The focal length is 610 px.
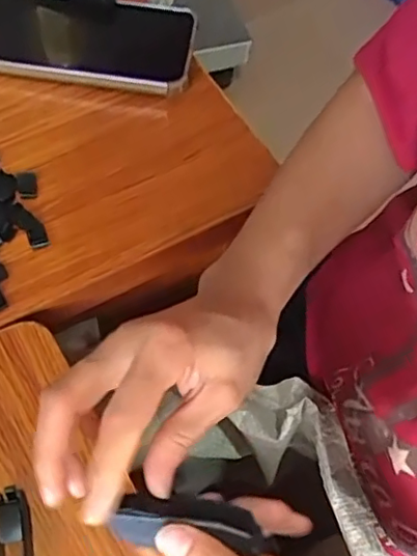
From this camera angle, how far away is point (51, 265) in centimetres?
39.8

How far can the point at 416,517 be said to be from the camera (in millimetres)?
289

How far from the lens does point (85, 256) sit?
0.406 meters

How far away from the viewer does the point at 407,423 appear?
0.275 meters

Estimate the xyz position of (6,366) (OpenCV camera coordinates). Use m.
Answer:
(-0.124, 0.055, 0.358)

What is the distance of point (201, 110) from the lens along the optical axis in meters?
0.474

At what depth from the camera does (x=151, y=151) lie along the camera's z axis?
453 millimetres

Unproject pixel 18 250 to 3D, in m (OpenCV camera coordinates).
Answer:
(-0.127, -0.017, 0.400)

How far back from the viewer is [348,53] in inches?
63.76

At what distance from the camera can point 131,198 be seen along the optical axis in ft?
1.421

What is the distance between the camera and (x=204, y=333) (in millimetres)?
264

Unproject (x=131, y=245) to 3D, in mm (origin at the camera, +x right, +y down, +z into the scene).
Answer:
(-53, -20, 414)
